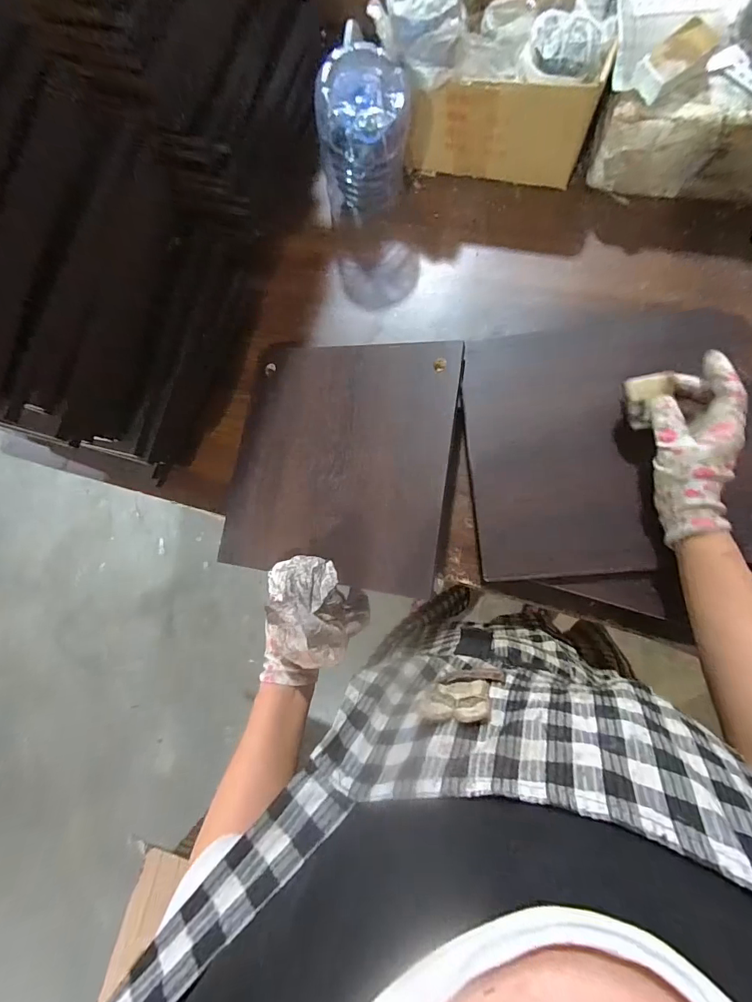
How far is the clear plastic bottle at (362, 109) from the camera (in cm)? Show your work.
Edges: (354, 19), (354, 222)
Real size: about 24.1 cm
Size in the image = 222 - 19 = 203 px
Focal length: about 420 px
Distance = focal length * real size / size in the image = 420 * 24.1 / 203 = 49.9 cm
